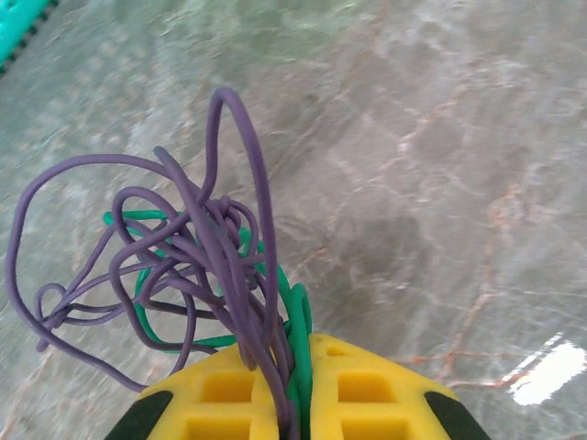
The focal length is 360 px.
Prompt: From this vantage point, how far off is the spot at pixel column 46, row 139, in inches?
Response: About 6.6 in

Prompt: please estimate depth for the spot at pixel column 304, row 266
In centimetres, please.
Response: About 13.4 cm

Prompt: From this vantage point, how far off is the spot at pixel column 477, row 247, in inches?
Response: About 4.8 in

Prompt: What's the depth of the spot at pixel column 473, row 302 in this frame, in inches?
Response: About 4.7 in

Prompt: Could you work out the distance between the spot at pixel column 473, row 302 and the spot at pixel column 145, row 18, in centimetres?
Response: About 17.9 cm

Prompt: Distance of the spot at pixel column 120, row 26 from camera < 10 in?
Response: Yes

